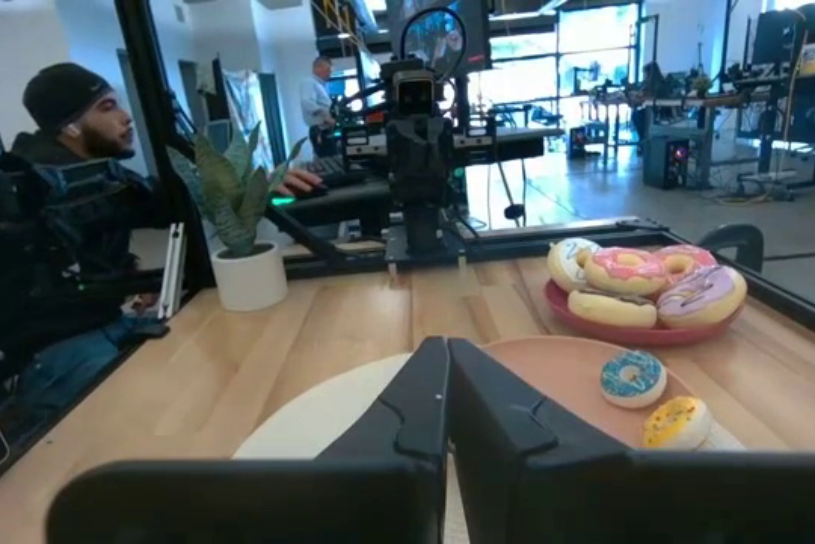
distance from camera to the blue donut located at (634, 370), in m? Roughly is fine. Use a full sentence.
From where the picture was taken, the blue donut located at (634, 370) is about 0.38 meters away.
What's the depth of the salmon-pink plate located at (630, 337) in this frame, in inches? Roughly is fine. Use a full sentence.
In camera coordinates, the salmon-pink plate located at (630, 337) has a depth of 18 inches.
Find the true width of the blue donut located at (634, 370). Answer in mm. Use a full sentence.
Edge to edge, the blue donut located at (634, 370) spans 43 millimeters.
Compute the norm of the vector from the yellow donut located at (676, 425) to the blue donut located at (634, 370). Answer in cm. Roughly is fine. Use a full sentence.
A straight line from the yellow donut located at (676, 425) to the blue donut located at (634, 370) would be 8 centimeters long.
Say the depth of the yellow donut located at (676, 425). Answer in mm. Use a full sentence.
The yellow donut located at (676, 425) has a depth from the camera of 302 millimeters.
